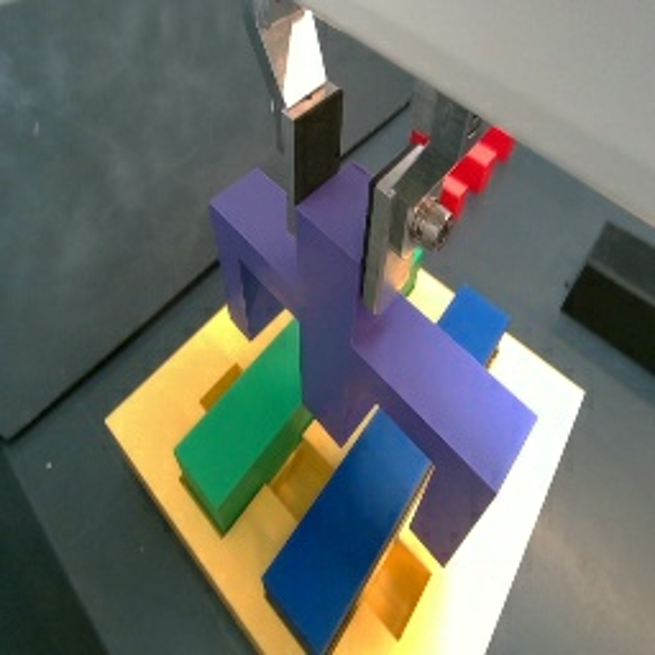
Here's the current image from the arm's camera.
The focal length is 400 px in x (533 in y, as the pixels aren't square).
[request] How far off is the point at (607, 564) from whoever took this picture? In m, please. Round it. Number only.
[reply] 0.27
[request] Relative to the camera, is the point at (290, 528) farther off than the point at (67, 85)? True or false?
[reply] false
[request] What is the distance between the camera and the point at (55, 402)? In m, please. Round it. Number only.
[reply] 0.32
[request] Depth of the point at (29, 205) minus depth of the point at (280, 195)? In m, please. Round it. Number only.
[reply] 0.10
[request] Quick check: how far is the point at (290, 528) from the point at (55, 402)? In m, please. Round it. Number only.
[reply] 0.22
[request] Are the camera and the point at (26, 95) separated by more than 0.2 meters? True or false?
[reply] true
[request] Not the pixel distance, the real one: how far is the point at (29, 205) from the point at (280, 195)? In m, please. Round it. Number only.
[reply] 0.23
